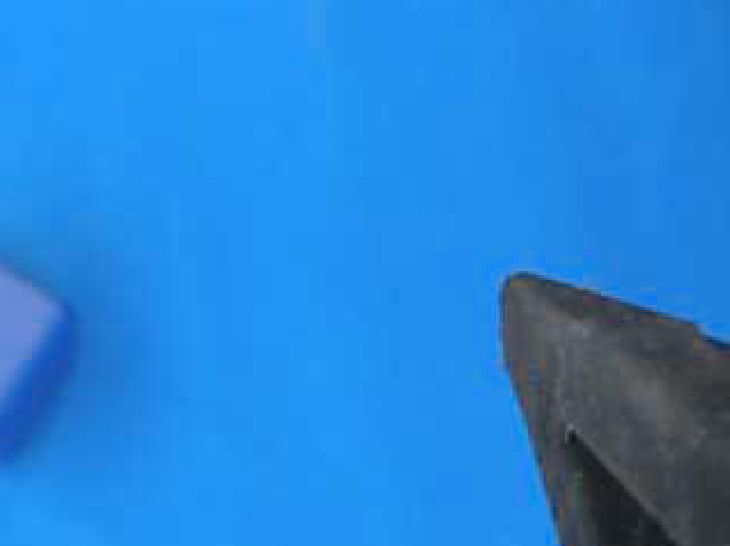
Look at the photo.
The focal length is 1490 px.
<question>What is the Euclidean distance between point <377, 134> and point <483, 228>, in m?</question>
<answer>0.039 m</answer>
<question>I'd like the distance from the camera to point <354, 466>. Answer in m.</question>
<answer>Point <354, 466> sits about 0.391 m away.</answer>
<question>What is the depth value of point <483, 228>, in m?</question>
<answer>I'd estimate 0.411 m.</answer>
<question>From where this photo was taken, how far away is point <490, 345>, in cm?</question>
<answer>40.5 cm or so.</answer>
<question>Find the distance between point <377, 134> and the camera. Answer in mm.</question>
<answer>That's 411 mm.</answer>
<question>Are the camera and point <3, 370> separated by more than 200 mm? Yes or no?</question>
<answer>Yes.</answer>
